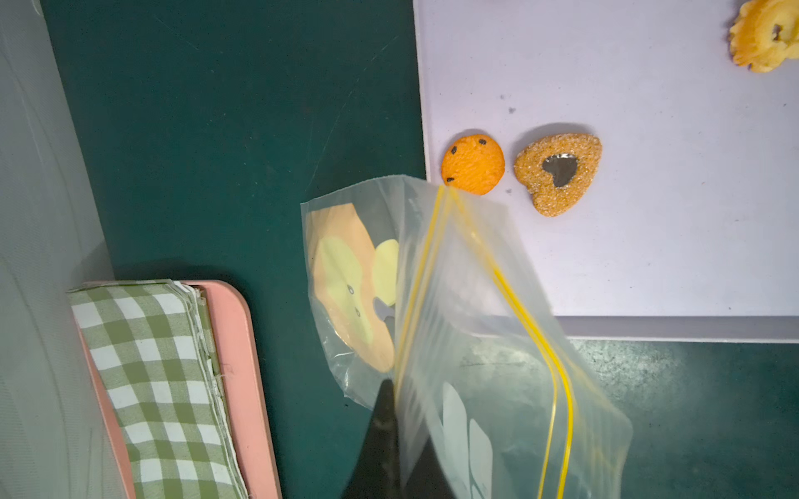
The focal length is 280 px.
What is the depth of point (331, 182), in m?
0.227
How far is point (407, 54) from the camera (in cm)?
19.7
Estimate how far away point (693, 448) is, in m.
0.204
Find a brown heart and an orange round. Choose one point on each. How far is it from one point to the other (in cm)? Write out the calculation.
Brown heart: at (557, 173), depth ≈ 18.2 cm
Orange round: at (473, 164), depth ≈ 19.2 cm
Offset in the image plane ≈ 5.2 cm
Depth offset = 19.2 - 18.2 = 1.0 cm
Distance = √(offset in the image plane² + depth offset²) = √(5.2² + 1.0²) = 5.3 cm
